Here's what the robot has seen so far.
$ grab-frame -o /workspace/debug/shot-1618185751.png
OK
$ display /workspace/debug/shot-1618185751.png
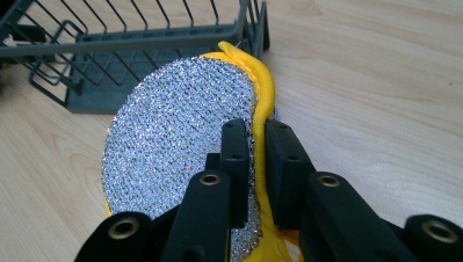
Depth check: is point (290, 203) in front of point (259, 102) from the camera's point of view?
Yes.
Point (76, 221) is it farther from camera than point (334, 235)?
Yes.
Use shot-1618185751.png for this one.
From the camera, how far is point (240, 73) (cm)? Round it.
12 centimeters.
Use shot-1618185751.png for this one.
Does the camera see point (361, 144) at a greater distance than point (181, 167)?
Yes.
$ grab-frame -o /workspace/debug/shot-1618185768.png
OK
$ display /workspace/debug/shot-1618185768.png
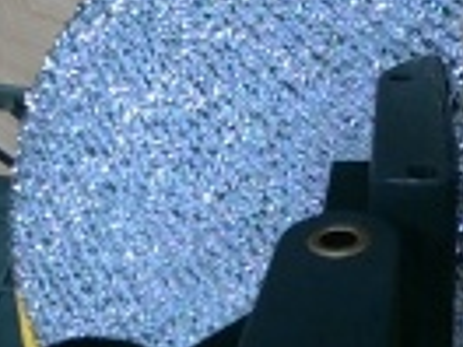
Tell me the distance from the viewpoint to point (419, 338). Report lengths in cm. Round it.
8 centimeters.
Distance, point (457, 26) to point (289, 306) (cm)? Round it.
6 centimeters.
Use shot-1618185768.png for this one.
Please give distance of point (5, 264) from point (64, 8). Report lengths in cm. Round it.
14 centimeters.
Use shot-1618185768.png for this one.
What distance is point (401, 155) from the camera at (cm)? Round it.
8 centimeters.
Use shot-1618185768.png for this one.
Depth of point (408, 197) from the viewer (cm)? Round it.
8 centimeters.
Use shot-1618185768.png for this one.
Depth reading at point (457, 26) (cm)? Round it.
11 centimeters.
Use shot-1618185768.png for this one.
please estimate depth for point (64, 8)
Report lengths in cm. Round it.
35 centimeters.
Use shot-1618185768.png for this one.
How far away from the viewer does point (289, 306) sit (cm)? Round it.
7 centimeters.
